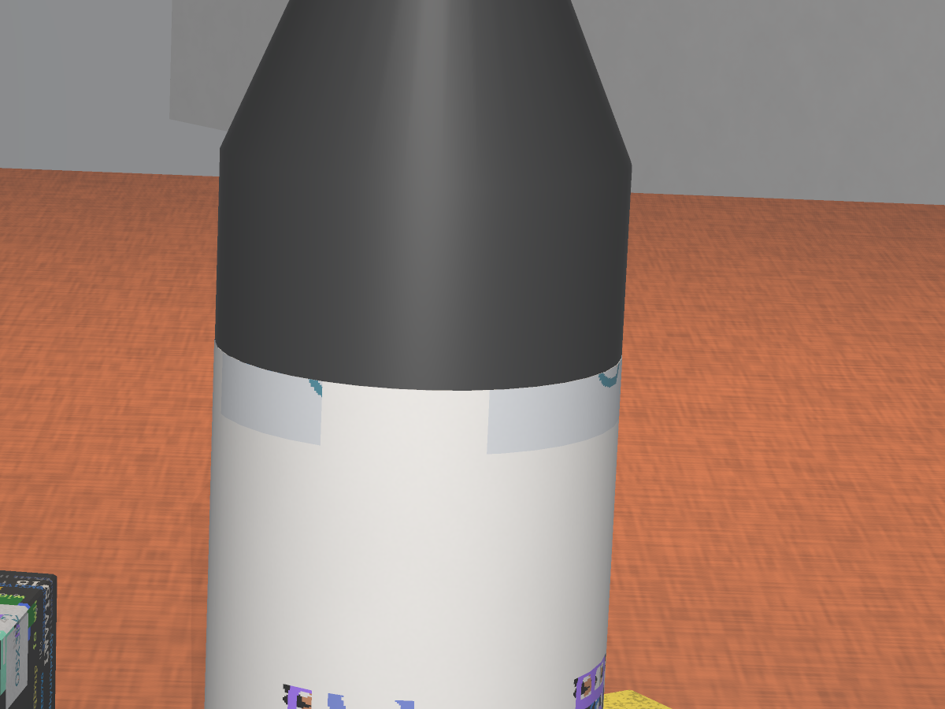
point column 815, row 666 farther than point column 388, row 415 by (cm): 35.2
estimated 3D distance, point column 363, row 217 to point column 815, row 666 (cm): 39.3
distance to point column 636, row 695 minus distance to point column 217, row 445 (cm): 17.7
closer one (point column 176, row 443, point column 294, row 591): point column 294, row 591
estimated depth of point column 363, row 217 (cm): 55.5
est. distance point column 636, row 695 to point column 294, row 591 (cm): 20.9
